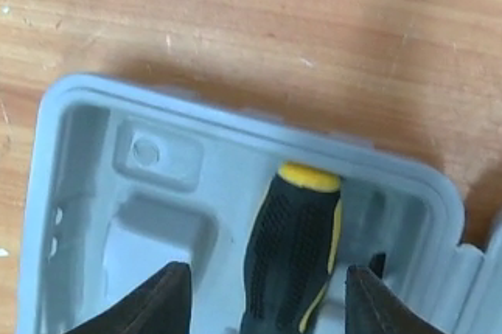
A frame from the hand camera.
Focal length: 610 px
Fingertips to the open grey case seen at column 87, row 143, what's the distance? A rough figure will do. Around 3 in
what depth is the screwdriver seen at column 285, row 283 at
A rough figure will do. Around 7 in
